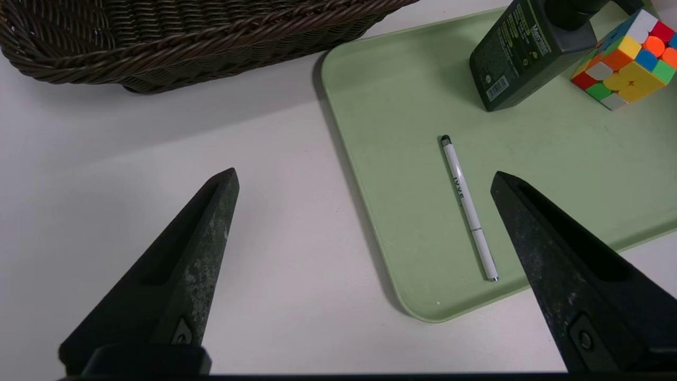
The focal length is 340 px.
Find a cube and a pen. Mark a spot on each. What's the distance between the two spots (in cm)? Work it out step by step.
Cube: pixel (626, 69), depth ≈ 31.1 cm
Pen: pixel (459, 180), depth ≈ 31.5 cm
Offset in the image plane ≈ 18.5 cm
Depth offset = 31.5 − 31.1 = 0.4 cm
Straight-line distance = √(offset in the image plane² + depth offset²) = √(18.5² + 0.4²) = 18.5 cm
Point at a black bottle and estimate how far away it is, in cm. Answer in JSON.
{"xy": [539, 38], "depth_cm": 25.2}
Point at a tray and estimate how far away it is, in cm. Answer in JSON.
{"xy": [593, 154], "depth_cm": 34.0}
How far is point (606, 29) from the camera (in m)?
0.38
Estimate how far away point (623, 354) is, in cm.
6.5
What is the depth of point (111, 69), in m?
0.21
